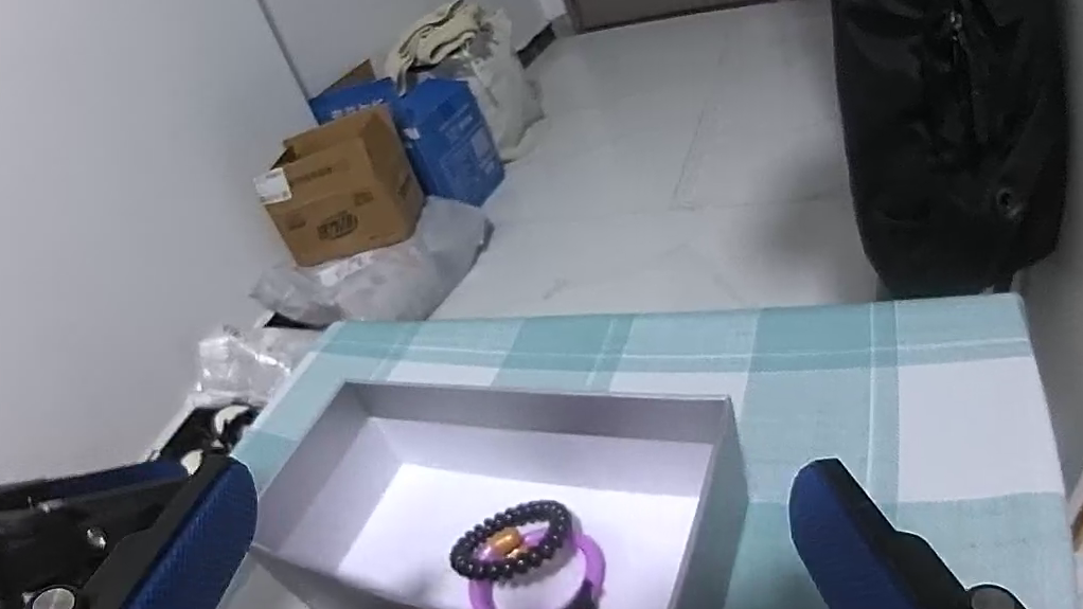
Query: Could a parallel gripper set to 60 cm close around the box at (341, 191)?
Result: yes
Query: Range to the plastic bag at (401, 281)?
Result: around 117.1 cm
Query: Which object lies further away from the lens, the box at (341, 191) or the tall black bag at (947, 52)?
Result: the box
